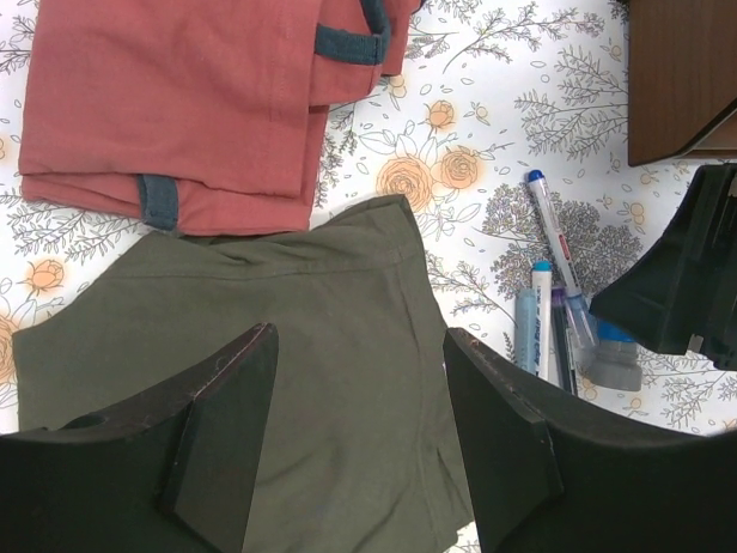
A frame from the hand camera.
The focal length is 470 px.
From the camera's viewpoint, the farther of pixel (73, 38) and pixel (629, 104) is pixel (629, 104).
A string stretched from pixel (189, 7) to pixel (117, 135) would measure 8.2 cm.
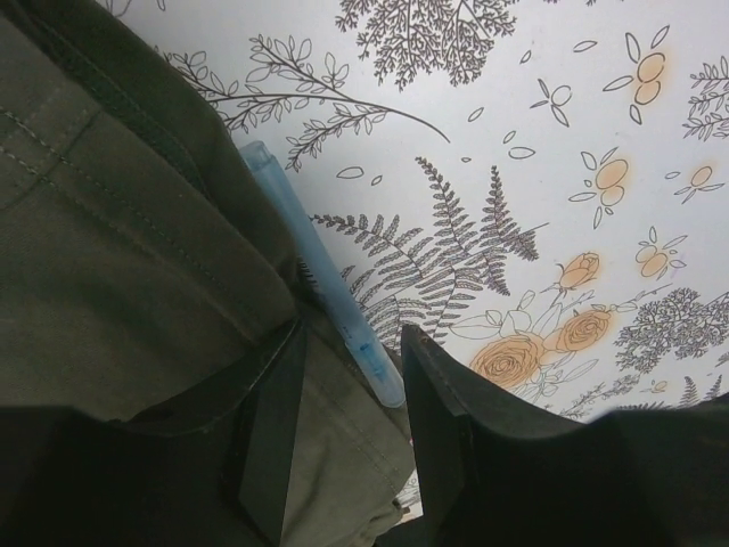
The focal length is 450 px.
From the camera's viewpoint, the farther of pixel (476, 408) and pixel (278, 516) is pixel (278, 516).
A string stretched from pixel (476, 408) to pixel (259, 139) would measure 9.7 cm.
